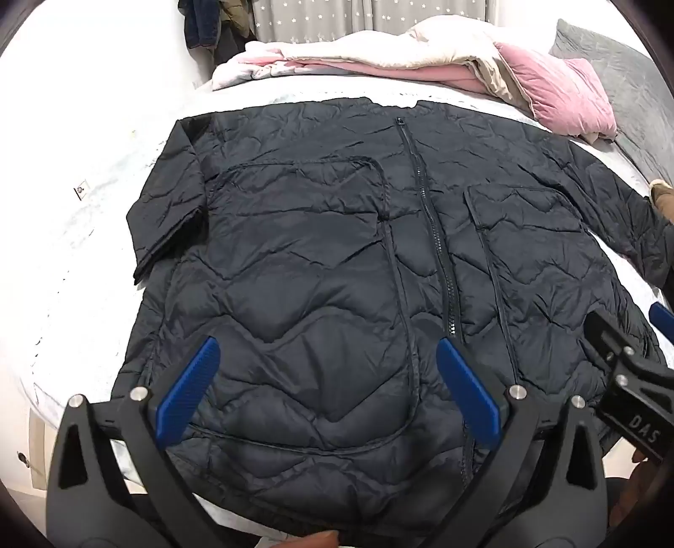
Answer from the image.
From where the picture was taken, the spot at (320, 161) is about 312 millimetres away.
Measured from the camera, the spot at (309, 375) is 176 millimetres away.
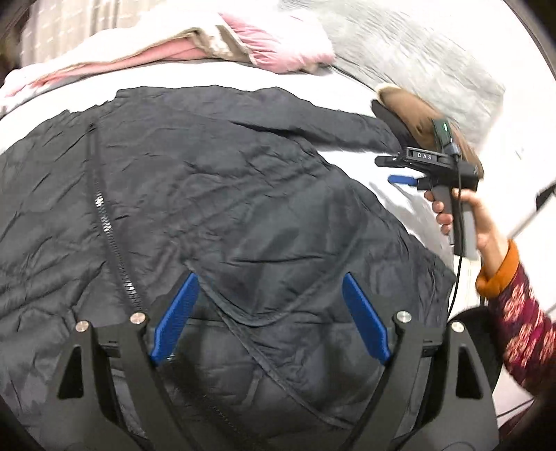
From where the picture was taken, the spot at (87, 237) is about 141 millimetres away.
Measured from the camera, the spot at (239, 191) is 223 millimetres away.
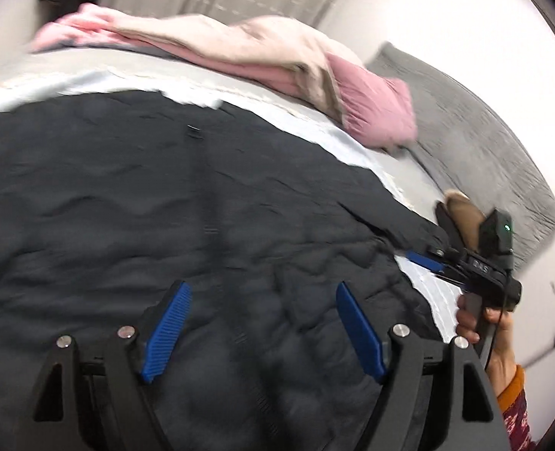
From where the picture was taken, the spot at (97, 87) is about 267 millimetres away.
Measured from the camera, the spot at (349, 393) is 162 millimetres away.
